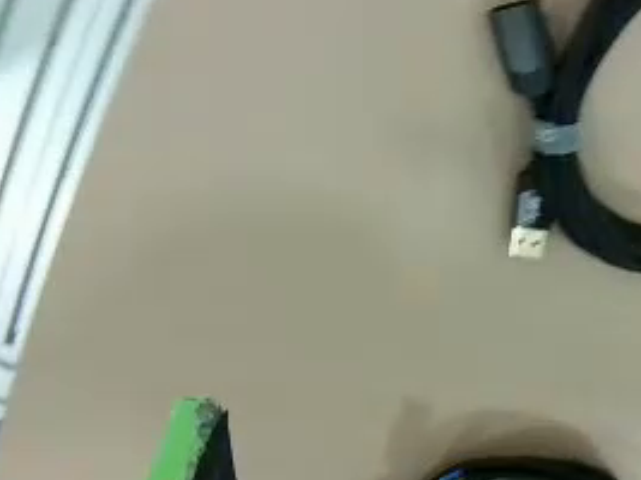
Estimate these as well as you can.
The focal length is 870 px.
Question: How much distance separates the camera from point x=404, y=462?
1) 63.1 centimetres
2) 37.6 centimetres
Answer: 2

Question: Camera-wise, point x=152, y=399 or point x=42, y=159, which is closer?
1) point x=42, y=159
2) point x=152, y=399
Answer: 2

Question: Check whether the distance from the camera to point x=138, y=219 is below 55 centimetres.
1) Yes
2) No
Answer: 1

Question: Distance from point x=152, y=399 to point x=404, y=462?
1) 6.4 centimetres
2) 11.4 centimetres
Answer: 2

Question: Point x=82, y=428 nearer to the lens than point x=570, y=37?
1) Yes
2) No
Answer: 2

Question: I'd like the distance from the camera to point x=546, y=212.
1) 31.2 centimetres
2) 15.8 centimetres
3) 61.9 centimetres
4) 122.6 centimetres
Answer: 1

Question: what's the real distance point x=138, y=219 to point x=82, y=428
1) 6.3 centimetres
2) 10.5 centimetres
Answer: 2

